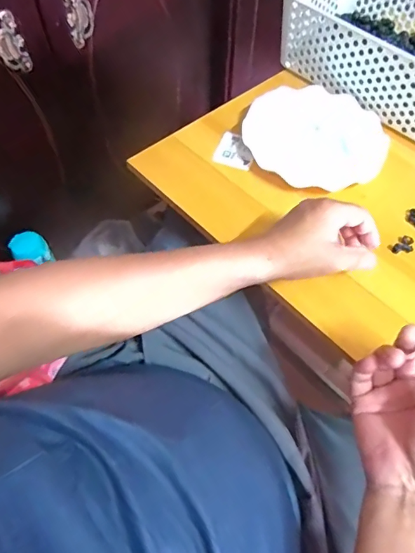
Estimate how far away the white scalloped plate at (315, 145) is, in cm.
60.5
